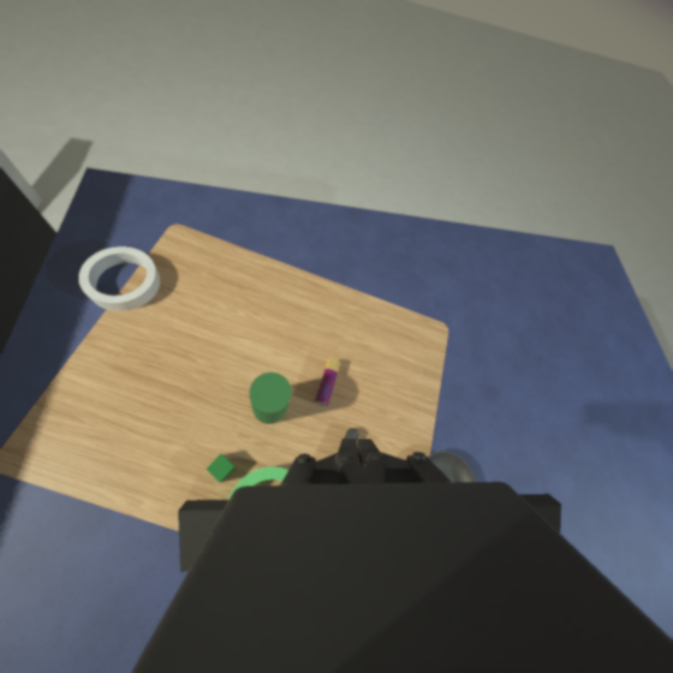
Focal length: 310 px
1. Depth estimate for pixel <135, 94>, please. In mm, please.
1966 millimeters or so.
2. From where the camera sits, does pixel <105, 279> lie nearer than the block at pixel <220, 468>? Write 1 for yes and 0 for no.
0
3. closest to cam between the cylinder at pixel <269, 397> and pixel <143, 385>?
That would be the cylinder at pixel <269, 397>.
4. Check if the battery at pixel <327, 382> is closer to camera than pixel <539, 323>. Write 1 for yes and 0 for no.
1
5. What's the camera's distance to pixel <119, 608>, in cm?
Around 33.8 centimeters.
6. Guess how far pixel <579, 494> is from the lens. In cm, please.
49.2 centimeters from the camera.
